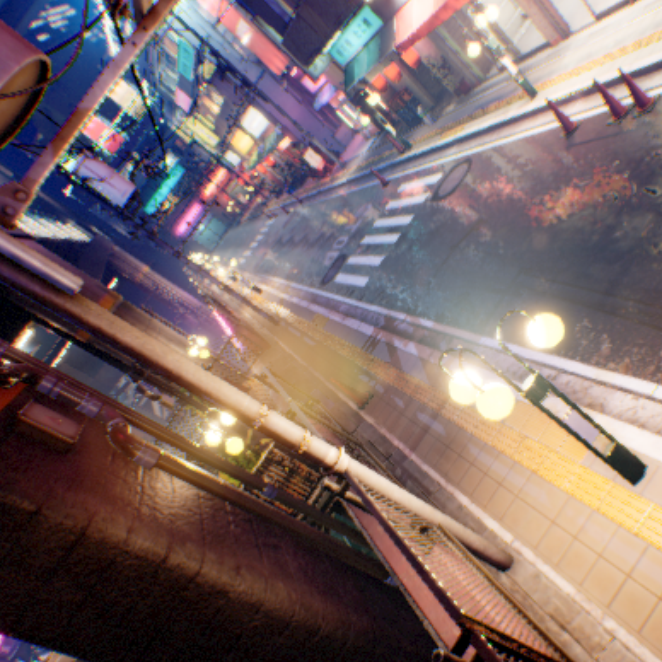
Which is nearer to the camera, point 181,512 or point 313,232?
point 181,512

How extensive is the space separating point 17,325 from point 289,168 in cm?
2469

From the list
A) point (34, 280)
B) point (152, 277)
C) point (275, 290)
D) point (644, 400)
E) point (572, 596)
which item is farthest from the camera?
point (152, 277)

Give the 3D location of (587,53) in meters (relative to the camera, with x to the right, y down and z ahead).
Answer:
(5.68, -6.05, 11.89)

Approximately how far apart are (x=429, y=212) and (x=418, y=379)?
6.99 m

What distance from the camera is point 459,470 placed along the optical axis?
7025mm

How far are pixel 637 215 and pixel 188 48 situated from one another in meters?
29.7

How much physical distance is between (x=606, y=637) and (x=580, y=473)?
166 centimetres

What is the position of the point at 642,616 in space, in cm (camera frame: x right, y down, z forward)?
(253, 233, 397)

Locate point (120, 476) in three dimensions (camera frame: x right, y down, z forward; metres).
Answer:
(-2.32, 1.66, 6.37)

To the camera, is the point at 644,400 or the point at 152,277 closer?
the point at 644,400

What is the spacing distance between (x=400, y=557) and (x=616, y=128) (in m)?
8.34

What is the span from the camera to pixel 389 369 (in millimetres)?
10650

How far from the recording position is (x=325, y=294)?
18.8m

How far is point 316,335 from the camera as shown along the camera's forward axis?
1604 cm

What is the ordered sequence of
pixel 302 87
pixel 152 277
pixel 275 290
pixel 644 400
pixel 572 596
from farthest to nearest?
pixel 152 277, pixel 302 87, pixel 275 290, pixel 644 400, pixel 572 596

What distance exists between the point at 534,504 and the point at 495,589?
6.11ft

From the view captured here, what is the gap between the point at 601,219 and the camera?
8132 millimetres

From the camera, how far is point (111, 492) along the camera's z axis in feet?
19.3

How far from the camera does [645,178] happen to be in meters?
7.82

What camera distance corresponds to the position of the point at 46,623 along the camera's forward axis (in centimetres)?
532

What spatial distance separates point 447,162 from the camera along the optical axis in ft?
53.3

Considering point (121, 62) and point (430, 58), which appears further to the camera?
point (430, 58)
